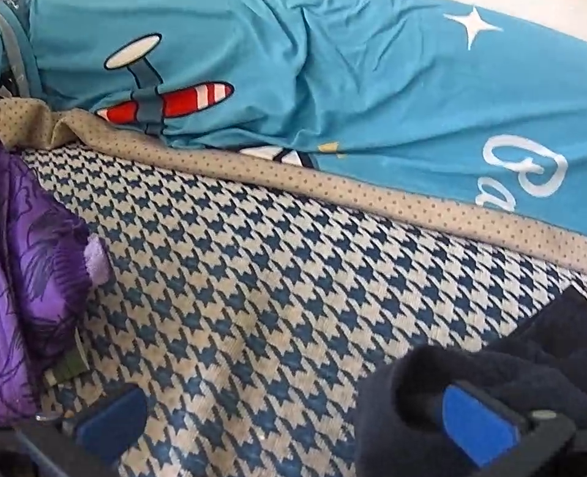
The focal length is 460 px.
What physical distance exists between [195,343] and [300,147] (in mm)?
210

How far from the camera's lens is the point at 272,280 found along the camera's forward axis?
12.89 inches

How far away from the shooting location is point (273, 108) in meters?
0.41

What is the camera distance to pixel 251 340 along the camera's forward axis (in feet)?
0.94

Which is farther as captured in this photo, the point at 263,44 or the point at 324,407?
the point at 263,44

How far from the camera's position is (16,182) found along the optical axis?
298 millimetres

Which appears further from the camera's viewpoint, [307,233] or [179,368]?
[307,233]

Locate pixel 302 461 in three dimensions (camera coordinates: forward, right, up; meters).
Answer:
(0.230, 0.005, -0.122)

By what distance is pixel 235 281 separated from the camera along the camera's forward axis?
0.32 metres

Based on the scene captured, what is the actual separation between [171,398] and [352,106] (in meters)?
0.28

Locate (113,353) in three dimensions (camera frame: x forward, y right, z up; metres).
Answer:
(0.278, -0.119, -0.074)

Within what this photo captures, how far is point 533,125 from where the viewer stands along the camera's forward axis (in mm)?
346

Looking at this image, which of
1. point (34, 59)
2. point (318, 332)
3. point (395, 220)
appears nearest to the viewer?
point (318, 332)

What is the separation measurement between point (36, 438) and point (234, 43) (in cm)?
39.6

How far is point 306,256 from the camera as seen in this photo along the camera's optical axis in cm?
34.5

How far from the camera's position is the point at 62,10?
1.436ft

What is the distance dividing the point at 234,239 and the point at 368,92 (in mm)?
173
